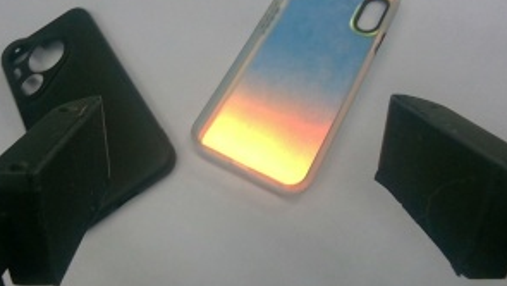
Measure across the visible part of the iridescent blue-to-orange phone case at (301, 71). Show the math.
Actual size ≈ 7.6 cm
Edge pixels: (248, 43), (353, 98)
Size in pixels = √((353 − 248)² + (98 − 43)²) = 119 px
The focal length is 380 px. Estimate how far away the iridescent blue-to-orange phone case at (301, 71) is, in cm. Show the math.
Depth = focal length × actual size / size in pixels = 380 × 7.6 / 119 = 24.3 cm
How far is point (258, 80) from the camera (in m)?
0.233
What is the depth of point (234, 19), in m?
0.260
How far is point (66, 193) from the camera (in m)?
0.078
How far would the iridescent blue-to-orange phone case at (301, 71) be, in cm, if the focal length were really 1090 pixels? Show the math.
Depth = focal length × actual size / size in pixels = 1090 × 7.6 / 119 = 69.6 cm
